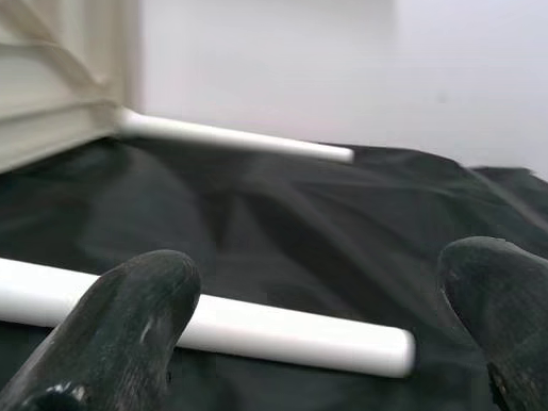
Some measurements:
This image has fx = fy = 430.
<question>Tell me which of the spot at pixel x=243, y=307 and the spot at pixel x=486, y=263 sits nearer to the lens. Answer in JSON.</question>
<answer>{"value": "spot at pixel x=486, y=263"}</answer>
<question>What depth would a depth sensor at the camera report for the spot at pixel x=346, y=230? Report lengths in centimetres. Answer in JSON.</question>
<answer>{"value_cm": 36.6}</answer>
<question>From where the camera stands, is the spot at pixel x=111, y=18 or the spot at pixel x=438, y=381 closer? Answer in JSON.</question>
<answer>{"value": "spot at pixel x=438, y=381"}</answer>
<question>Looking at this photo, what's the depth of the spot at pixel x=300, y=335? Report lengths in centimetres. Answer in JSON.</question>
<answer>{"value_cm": 21.7}</answer>
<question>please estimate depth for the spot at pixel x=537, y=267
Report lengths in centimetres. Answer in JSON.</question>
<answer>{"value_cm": 7.4}</answer>
